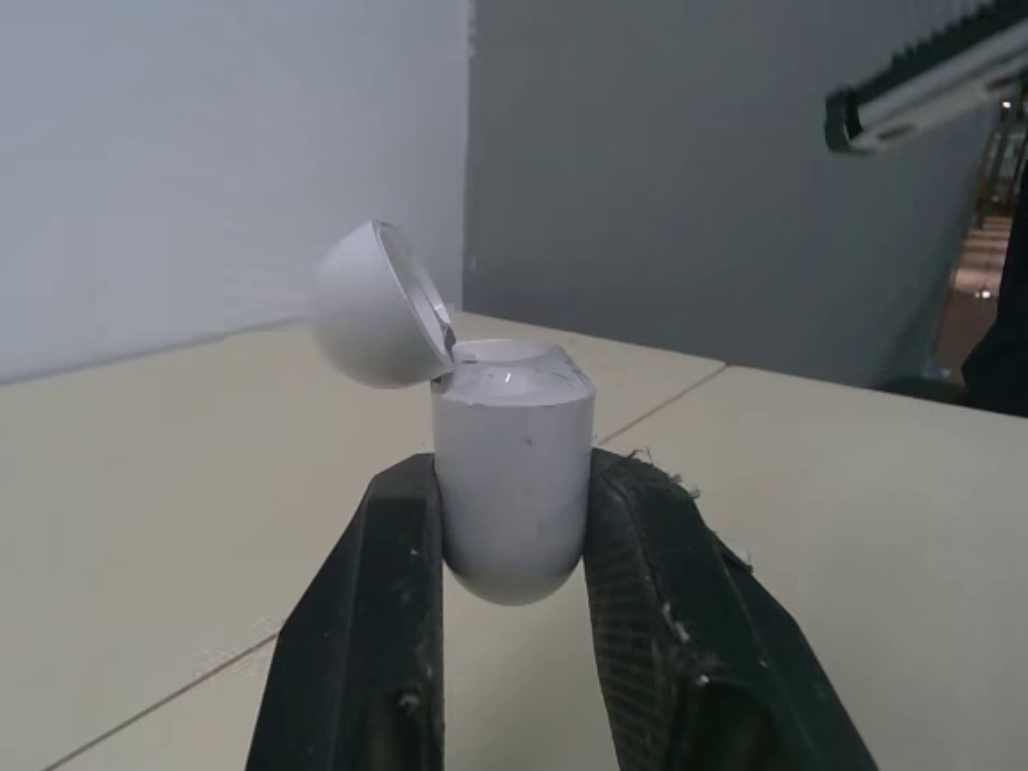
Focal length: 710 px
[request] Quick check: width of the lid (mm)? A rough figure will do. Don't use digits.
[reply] Seventeen millimetres
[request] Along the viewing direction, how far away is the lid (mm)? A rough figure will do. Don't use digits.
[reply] Eighty-five millimetres
